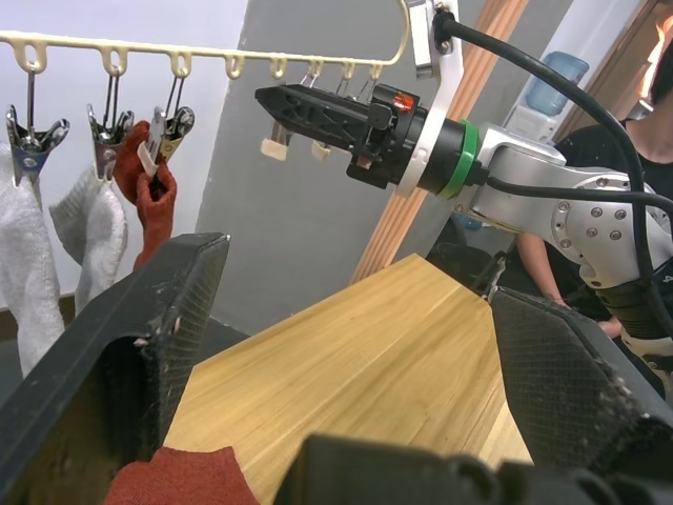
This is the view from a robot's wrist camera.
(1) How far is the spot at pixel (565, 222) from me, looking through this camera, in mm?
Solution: That's 244 mm.
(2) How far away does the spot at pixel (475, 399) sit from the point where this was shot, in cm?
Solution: It's 42.4 cm away.
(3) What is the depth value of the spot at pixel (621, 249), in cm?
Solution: 23.4 cm or so.
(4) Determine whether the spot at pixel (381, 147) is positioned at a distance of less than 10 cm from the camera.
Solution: No.
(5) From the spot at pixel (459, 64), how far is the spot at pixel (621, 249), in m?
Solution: My estimate is 0.140 m.
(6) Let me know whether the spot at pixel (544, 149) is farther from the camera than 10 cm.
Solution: Yes.
